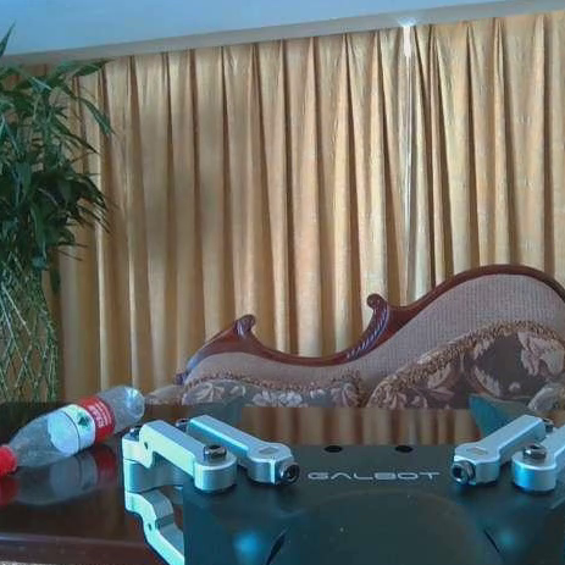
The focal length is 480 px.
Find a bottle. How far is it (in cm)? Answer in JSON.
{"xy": [64, 431], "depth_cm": 61.7}
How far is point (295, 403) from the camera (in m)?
1.779
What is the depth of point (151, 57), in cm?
268.1
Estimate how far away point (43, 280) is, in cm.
223.9
